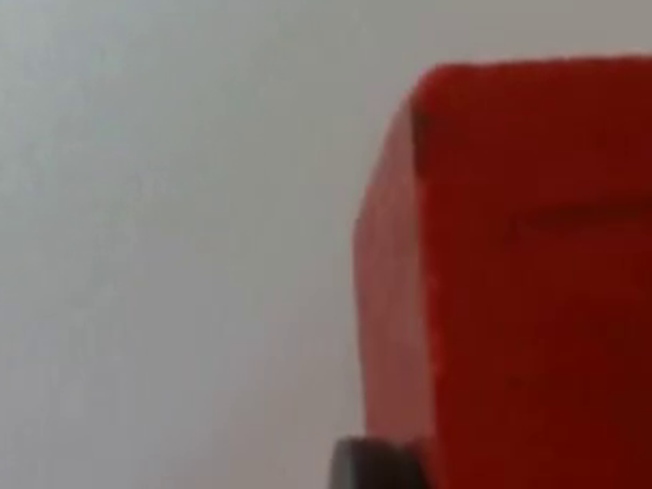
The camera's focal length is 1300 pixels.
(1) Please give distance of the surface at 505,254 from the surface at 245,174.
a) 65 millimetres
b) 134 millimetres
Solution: a)
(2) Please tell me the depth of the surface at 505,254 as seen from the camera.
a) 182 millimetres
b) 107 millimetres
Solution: b)
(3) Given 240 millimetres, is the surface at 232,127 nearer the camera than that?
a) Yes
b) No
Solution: a)
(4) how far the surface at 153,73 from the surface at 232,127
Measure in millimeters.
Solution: 13 millimetres
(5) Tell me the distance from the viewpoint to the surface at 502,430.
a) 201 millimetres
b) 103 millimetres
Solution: b)
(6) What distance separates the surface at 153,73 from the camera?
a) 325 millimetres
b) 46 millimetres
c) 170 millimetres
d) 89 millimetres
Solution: c)
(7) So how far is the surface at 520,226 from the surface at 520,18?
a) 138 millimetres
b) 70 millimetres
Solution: b)
